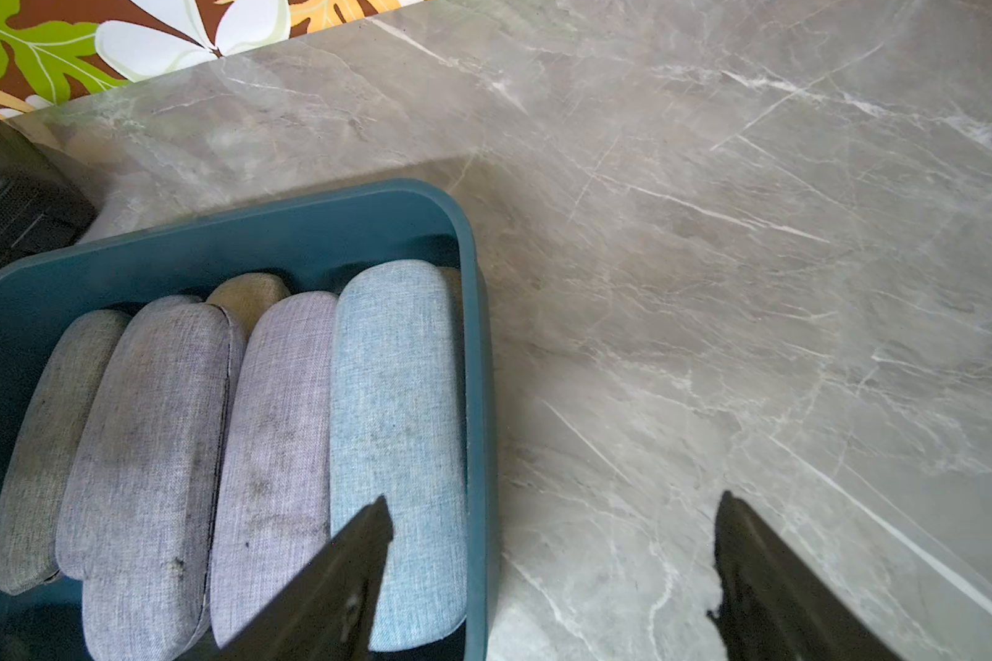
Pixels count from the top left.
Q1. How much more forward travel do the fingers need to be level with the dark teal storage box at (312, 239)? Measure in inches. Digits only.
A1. 7.3

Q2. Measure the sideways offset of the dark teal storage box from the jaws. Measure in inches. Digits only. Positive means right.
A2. -5.8

